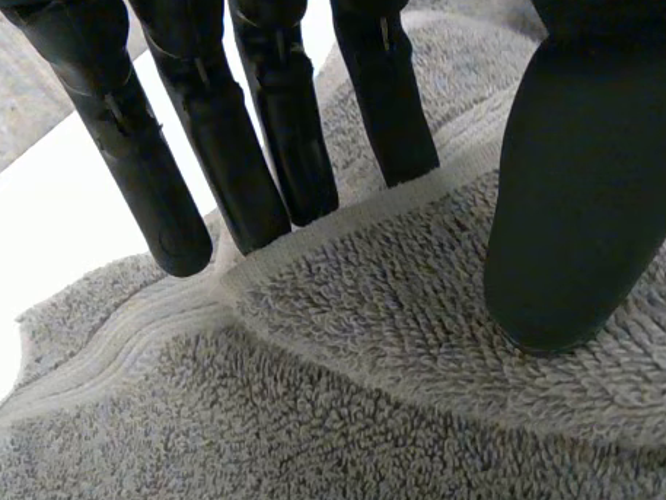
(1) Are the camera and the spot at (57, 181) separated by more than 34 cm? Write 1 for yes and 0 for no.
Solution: 1
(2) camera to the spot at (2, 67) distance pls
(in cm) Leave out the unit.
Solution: 59.8
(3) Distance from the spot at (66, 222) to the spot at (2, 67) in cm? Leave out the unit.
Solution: 21.4
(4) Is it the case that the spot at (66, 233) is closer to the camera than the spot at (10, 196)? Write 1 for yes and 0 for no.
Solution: 1
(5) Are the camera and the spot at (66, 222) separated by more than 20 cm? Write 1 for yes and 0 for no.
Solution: 1
